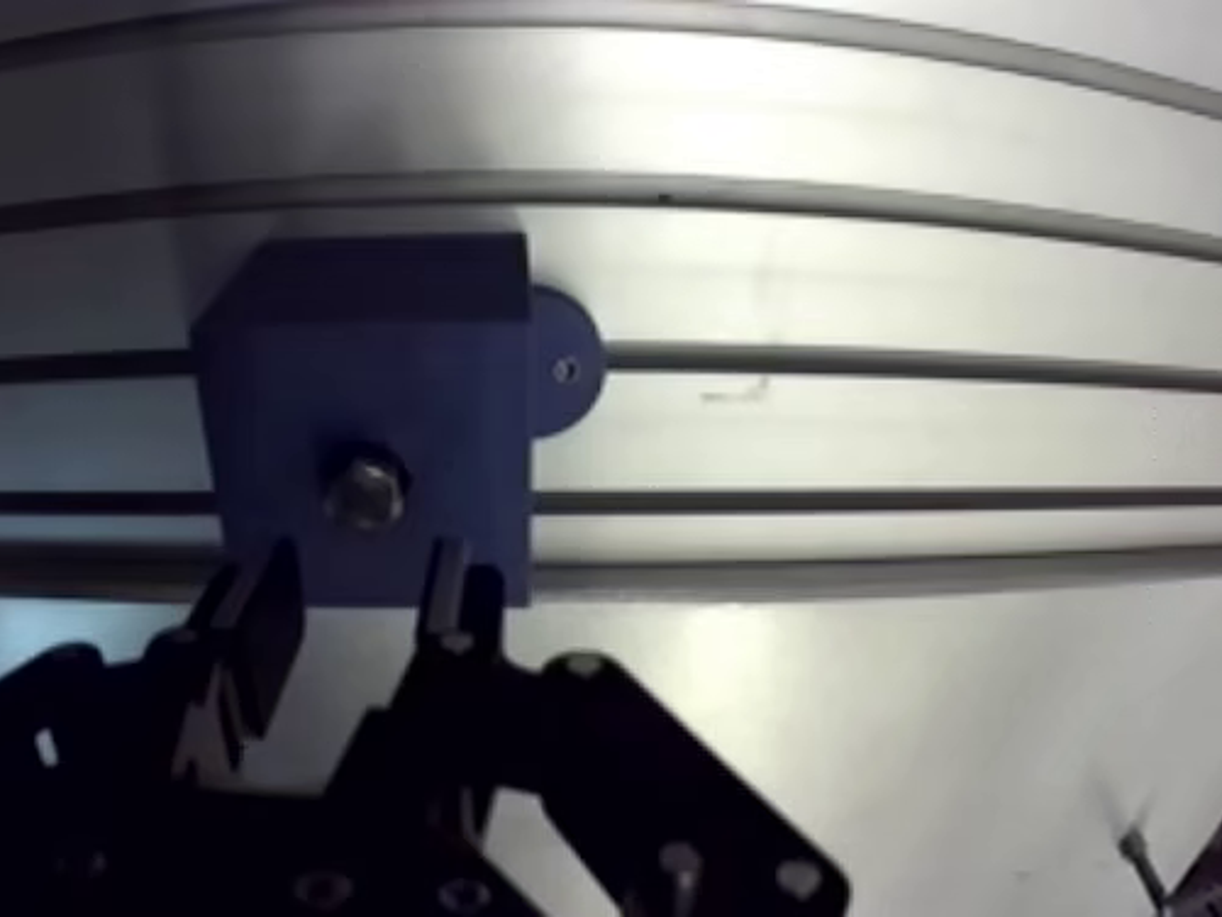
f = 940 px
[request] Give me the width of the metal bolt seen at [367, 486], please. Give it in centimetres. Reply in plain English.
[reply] That'd be about 1.7 centimeters.
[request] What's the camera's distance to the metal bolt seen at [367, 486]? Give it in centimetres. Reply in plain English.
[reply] Around 20.0 centimeters.
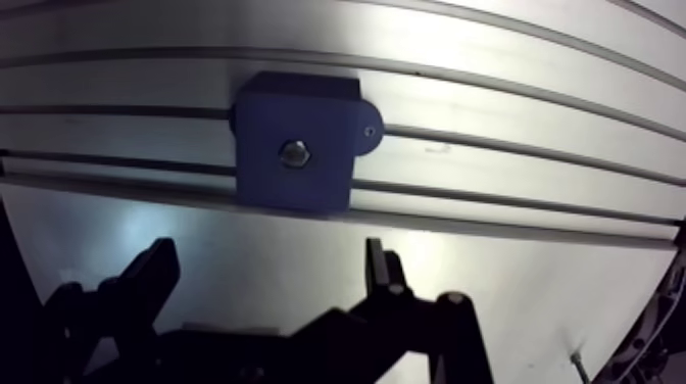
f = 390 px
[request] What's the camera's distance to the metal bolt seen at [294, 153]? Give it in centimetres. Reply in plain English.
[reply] Around 23.1 centimeters.
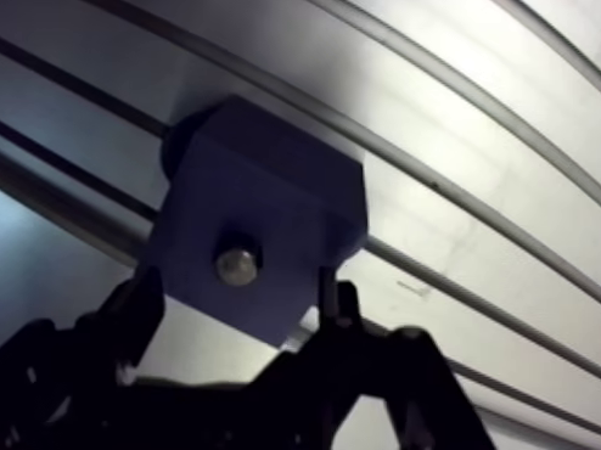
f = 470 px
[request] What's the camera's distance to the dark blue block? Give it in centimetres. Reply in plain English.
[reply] Around 17.0 centimeters.
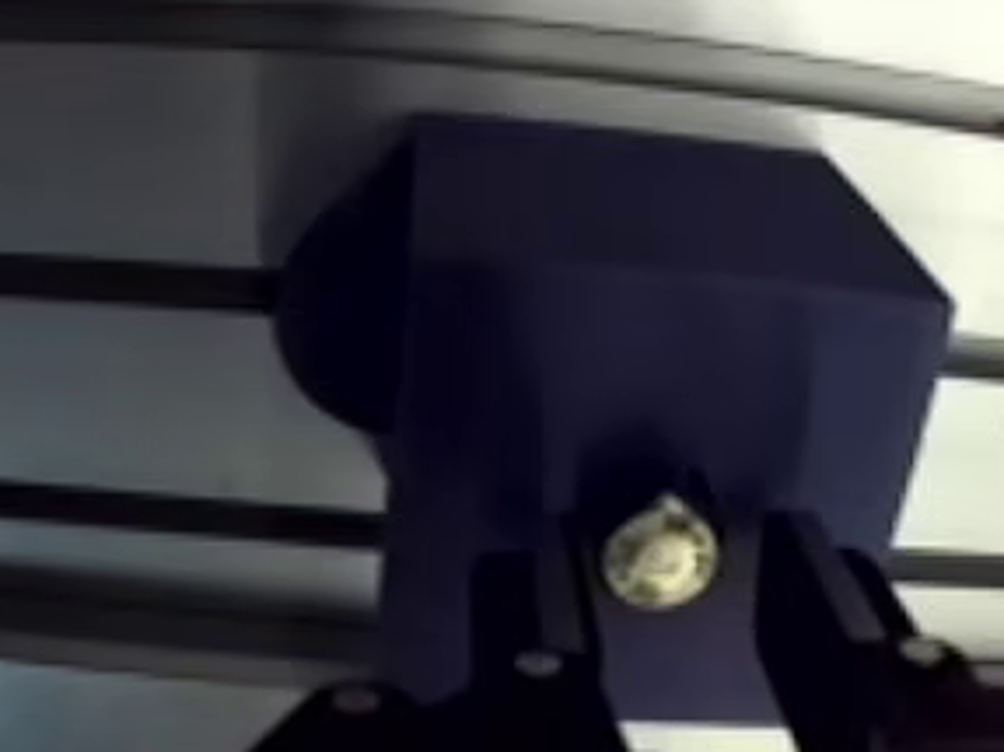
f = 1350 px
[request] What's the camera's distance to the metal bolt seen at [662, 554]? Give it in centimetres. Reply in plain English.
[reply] Around 17.6 centimeters.
